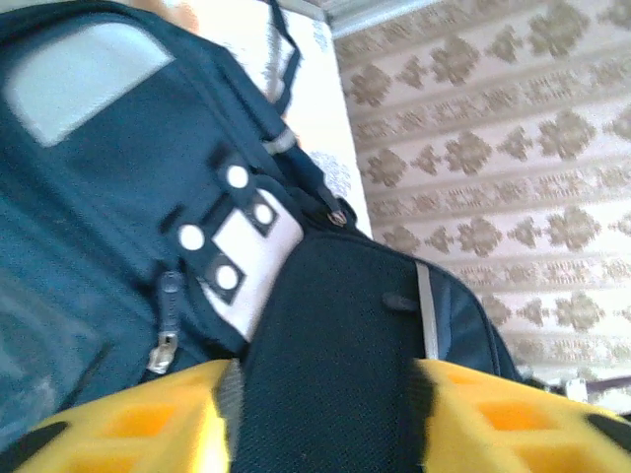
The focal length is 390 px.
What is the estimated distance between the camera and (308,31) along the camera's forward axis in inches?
20.11

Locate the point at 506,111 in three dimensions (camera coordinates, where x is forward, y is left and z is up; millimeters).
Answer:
(573, -281, 188)

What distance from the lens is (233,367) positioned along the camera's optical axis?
8.8 centimetres

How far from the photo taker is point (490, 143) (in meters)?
0.59

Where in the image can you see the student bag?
[128, 197]

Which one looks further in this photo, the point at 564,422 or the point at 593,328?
the point at 593,328

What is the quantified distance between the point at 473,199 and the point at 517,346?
279 mm

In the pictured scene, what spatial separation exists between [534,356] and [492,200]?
292mm

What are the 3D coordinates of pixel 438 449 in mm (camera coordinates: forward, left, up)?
(76, -24, -43)

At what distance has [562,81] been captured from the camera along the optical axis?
1.740 ft

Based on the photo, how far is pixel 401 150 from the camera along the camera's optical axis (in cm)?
66.0

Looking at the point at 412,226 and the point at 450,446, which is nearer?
the point at 450,446

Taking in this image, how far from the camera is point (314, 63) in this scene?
516 mm

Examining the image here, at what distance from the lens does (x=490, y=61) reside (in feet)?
1.84

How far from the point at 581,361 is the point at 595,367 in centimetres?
2.2

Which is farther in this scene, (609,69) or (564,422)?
(609,69)

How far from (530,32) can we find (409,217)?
0.33 m

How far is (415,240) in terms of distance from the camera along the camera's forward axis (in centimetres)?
70.2
